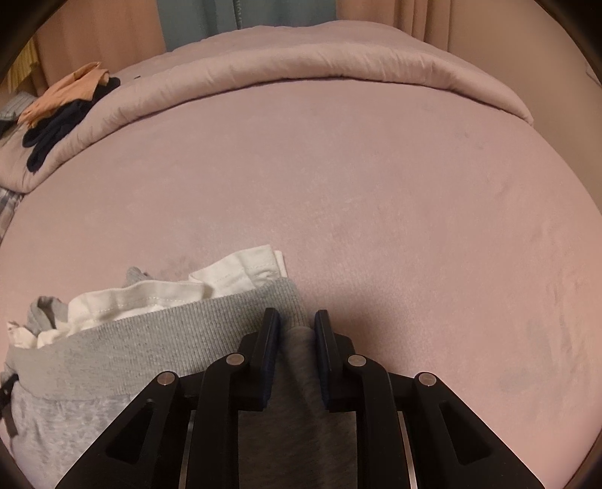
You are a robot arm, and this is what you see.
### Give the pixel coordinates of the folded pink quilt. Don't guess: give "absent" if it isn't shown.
(301, 64)

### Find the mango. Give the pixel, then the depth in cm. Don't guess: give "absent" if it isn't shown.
absent

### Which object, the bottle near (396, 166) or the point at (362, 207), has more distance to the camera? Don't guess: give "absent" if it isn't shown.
absent

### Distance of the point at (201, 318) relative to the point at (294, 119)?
23.3 cm

